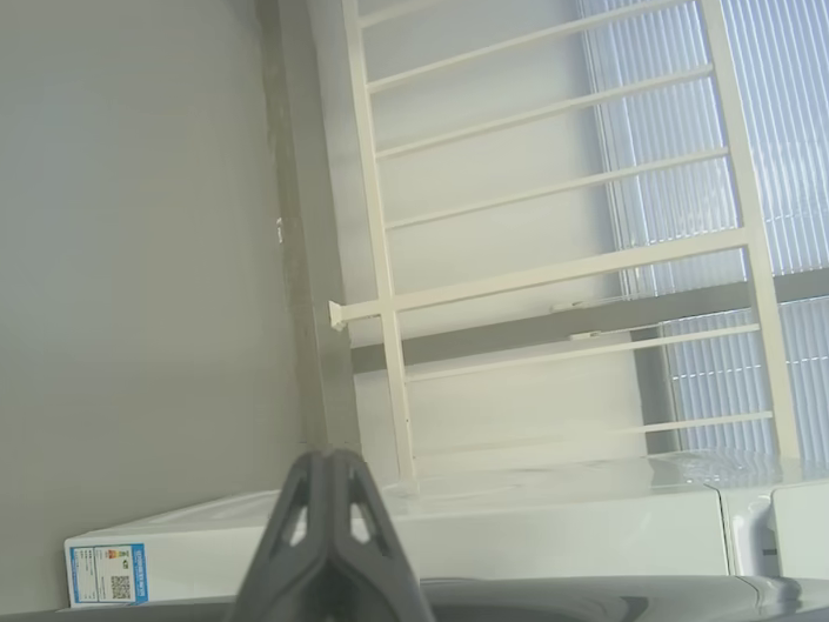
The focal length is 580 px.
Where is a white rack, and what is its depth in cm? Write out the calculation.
Position in the image: (744, 240)
Endpoints: (368, 217), (757, 193)
Apparent size = sqrt((757 - 368)^2 + (217 - 193)^2) = 390 px
Actual size: about 69.0 cm
Distance = focal length * actual size / apparent size = 580 * 69.0 / 390 = 102.6 cm
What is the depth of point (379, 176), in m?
1.207
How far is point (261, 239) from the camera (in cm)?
117.0
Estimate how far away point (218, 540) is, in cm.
54.6
